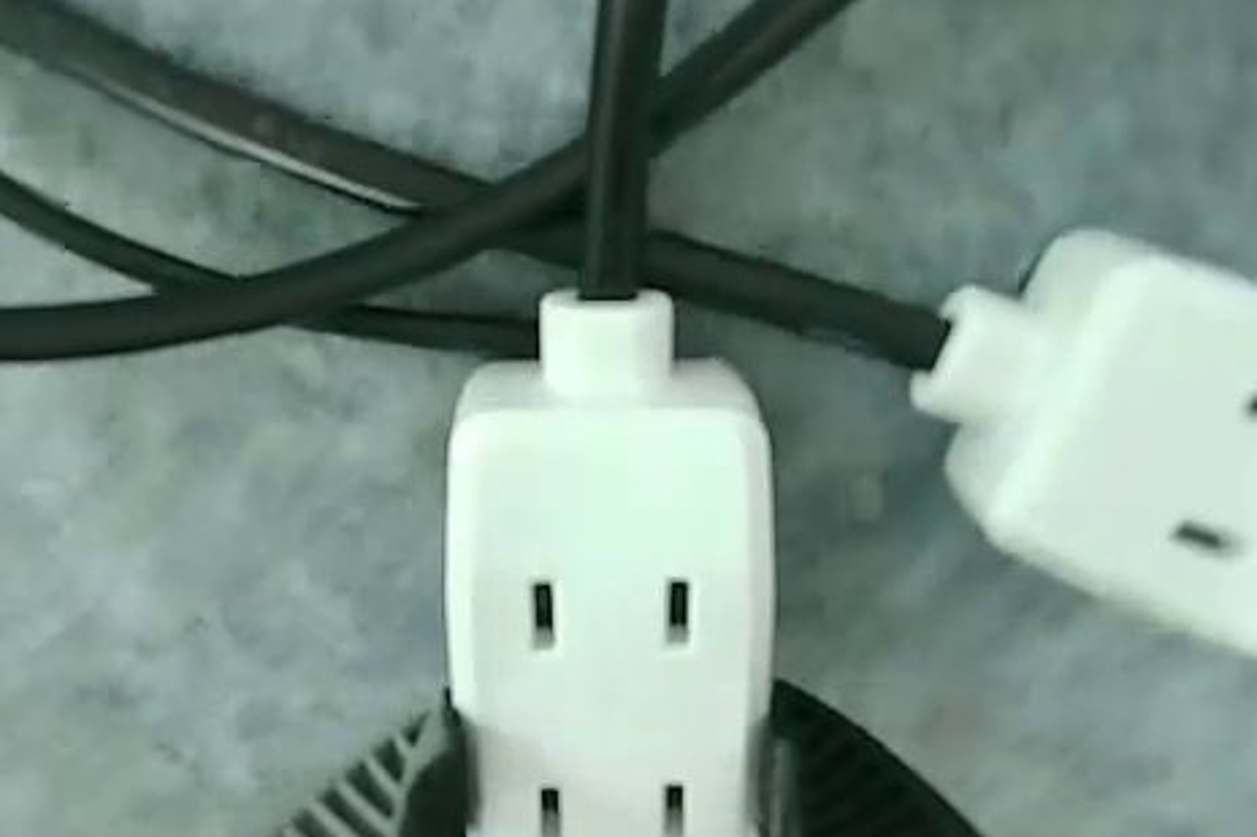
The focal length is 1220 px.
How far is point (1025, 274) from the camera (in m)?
0.109
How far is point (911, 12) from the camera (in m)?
0.100
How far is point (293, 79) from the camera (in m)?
0.101
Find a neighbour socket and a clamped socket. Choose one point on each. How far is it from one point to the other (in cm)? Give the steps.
Neighbour socket: at (1239, 497), depth: about 9.7 cm
Clamped socket: at (602, 618), depth: about 9.6 cm
Offset in the image plane: about 5.1 cm
Depth offset = 9.7 - 9.6 = 0.1 cm
Total distance = sqrt(offset in the image plane^2 + depth offset^2) = sqrt(5.1^2 + 0.1^2) = 5.1 cm
